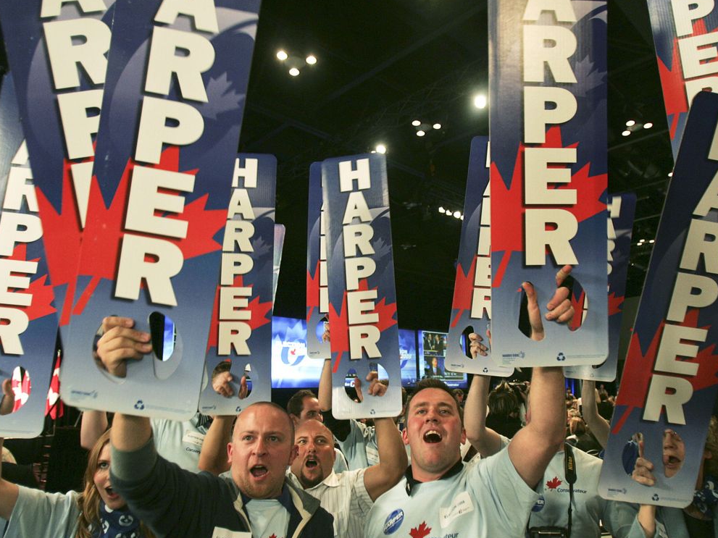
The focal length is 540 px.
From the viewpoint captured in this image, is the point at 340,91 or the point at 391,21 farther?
the point at 340,91

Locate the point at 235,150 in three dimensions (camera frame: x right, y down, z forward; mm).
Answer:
(-317, -304, 1387)

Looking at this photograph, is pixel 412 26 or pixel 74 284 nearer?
pixel 74 284

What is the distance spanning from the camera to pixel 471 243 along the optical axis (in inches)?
111

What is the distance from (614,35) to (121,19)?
21.1 ft

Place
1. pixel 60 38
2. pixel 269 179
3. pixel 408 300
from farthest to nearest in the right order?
pixel 408 300 → pixel 269 179 → pixel 60 38

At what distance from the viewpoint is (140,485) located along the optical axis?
1479 millimetres

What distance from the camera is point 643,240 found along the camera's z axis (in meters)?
13.6

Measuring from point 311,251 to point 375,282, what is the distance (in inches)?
41.3

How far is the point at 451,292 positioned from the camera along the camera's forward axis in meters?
15.7

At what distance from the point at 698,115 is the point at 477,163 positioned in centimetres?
131

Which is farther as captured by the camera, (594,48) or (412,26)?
(412,26)

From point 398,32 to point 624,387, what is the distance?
18.8ft

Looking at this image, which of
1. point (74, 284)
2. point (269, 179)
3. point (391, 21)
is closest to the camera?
point (74, 284)

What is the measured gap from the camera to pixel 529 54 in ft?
5.36

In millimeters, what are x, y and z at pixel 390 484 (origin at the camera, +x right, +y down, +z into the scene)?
(139, 956, 2381)

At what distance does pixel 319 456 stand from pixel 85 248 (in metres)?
2.10

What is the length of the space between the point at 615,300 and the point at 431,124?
18.7 ft

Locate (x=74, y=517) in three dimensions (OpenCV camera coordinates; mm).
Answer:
(-1111, 973, 2123)

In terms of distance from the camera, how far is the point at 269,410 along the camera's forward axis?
208 cm

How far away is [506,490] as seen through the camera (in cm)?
181

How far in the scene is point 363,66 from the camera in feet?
23.0

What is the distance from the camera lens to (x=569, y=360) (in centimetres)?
150
